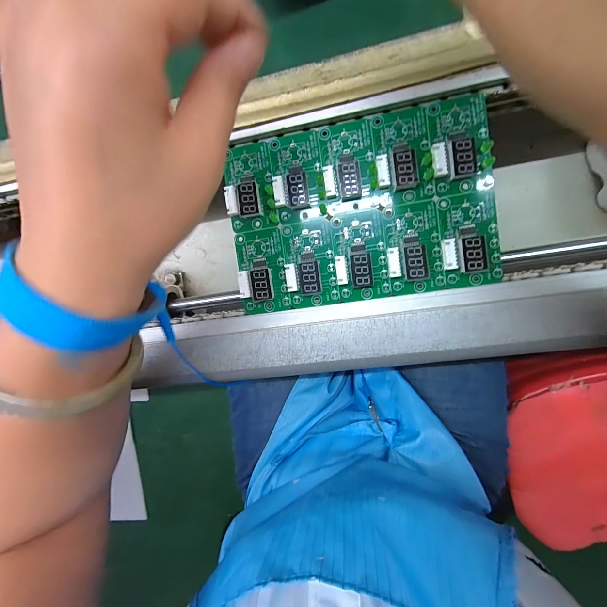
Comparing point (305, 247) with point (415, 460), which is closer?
point (305, 247)

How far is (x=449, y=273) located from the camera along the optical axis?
201 mm

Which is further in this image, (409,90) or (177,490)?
(177,490)

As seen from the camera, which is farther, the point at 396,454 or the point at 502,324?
the point at 396,454

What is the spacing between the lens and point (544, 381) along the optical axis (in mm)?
495

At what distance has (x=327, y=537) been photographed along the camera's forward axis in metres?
0.16

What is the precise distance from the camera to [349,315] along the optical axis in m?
0.21

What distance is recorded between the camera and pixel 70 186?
0.303 feet

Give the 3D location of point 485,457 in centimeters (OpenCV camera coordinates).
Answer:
(22.1, 18.8, 35.3)

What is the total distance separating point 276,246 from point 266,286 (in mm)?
31

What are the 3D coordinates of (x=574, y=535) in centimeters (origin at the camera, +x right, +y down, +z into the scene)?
(43.3, 37.0, 46.4)

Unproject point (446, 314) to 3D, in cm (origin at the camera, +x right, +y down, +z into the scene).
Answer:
(9.5, 0.8, 19.3)

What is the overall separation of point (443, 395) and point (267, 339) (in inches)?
10.28

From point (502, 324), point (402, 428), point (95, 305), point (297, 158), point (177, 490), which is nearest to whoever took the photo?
point (95, 305)

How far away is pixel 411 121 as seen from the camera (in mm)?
197

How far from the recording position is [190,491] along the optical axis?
1129 millimetres

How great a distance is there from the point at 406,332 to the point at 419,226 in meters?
0.07

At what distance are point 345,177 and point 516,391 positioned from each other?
555mm

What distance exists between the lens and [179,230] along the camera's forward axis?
0.11 m

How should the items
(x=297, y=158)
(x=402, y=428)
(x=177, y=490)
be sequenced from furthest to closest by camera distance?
(x=177, y=490) > (x=402, y=428) > (x=297, y=158)

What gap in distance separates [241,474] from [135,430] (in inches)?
38.29

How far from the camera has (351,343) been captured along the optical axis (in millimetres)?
203

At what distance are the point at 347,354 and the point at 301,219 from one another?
10.3 cm
